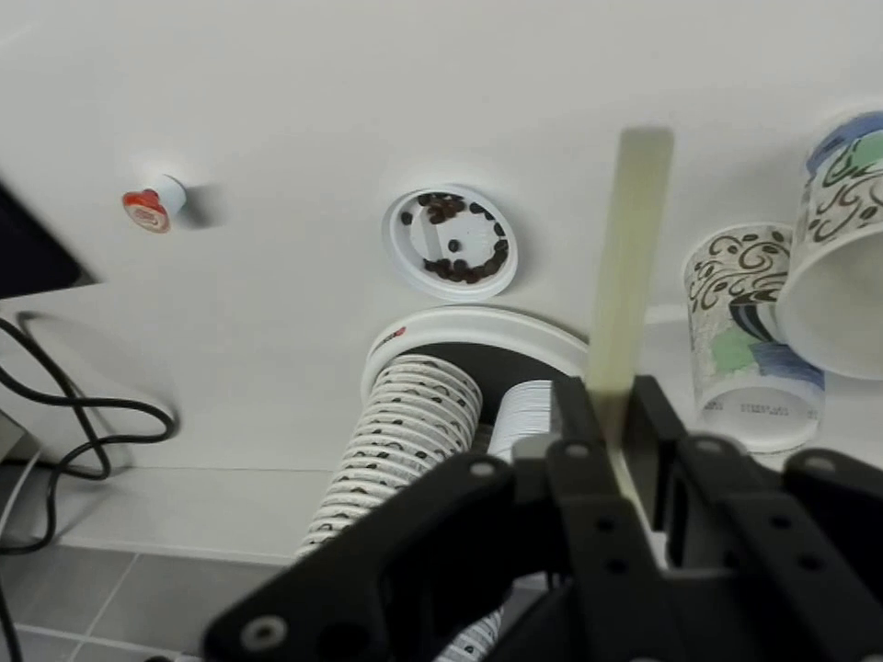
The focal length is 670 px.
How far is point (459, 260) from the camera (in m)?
0.481
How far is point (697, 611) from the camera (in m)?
0.088
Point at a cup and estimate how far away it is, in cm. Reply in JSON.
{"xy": [758, 387], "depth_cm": 33.7}
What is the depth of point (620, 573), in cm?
8.7
